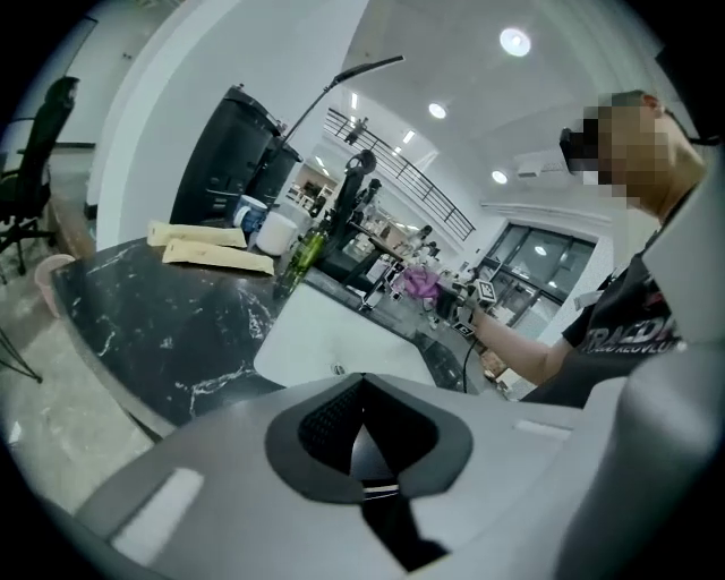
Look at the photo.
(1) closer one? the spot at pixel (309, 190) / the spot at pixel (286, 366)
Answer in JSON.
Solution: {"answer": "spot at pixel (286, 366)"}
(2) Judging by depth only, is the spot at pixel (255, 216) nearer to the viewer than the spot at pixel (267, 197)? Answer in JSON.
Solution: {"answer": true}
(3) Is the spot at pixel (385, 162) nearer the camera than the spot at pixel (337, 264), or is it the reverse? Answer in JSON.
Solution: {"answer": "spot at pixel (337, 264)"}
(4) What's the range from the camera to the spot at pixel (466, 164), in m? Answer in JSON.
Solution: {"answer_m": 4.17}
